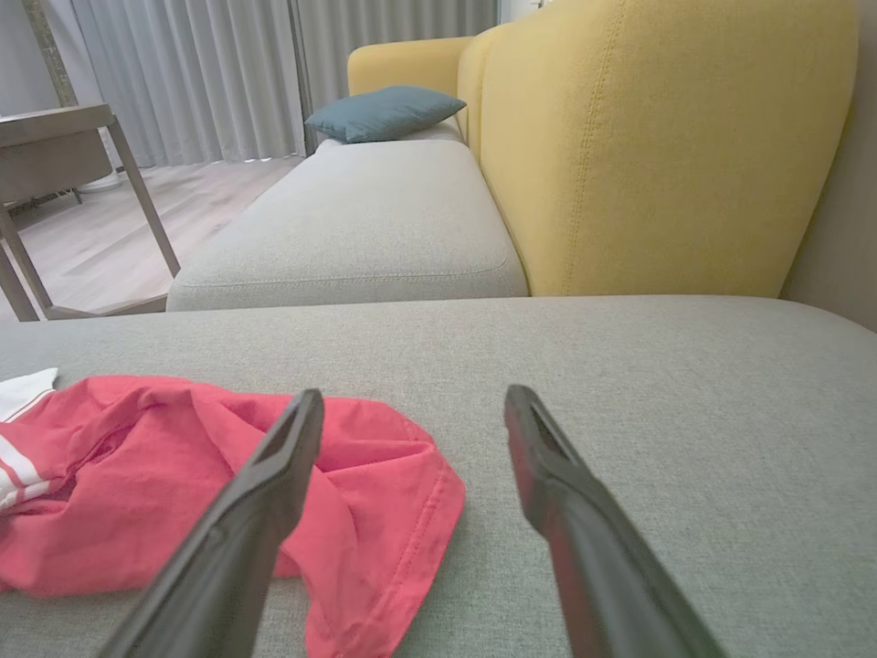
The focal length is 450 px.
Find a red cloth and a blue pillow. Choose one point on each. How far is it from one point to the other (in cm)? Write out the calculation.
Red cloth: pixel (136, 441), depth ≈ 24.1 cm
Blue pillow: pixel (380, 115), depth ≈ 157.8 cm
Difference in the image plane ≈ 92.6 cm
Depth difference = 157.8 − 24.1 = 133.7 cm
Distance = √(difference in the image plane² + depth difference²) = √(92.6² + 133.7²) = 162.6 cm
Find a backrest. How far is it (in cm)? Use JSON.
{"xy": [664, 103], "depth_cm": 45.8}
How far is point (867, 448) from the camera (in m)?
0.271
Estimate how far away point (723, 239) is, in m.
0.530
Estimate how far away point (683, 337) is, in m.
0.385
